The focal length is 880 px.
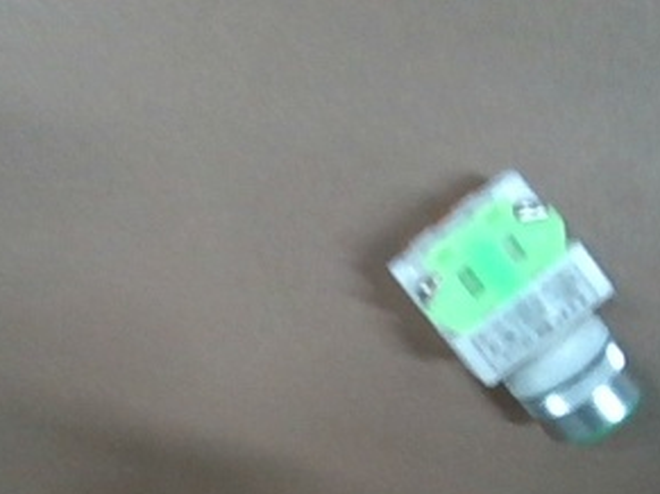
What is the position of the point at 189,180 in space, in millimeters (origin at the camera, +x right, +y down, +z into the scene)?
(-36, -17, 228)

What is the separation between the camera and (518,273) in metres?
0.206

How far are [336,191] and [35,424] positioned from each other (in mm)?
103

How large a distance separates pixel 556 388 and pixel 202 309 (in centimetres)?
9.1

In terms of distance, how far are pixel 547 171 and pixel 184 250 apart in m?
0.095

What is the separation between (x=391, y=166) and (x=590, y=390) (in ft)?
0.242

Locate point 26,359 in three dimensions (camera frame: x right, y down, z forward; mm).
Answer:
(-82, 30, 229)

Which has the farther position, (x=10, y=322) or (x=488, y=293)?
(x=10, y=322)

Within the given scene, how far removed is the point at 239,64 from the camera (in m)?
0.227

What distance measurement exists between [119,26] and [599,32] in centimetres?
11.9

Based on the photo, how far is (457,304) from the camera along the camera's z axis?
0.676 ft

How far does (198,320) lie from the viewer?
0.231 metres

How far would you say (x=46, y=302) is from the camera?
22.8 cm

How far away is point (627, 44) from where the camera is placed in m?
0.232

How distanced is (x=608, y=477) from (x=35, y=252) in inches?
6.53

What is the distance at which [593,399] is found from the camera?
0.212 m

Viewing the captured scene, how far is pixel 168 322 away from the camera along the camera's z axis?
23.1 cm

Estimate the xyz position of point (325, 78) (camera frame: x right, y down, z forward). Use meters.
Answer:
(-0.002, -0.041, 0.228)

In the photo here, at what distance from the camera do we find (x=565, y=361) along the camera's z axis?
0.688ft

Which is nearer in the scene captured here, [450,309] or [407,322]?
[450,309]

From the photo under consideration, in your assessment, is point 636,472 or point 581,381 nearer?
point 581,381
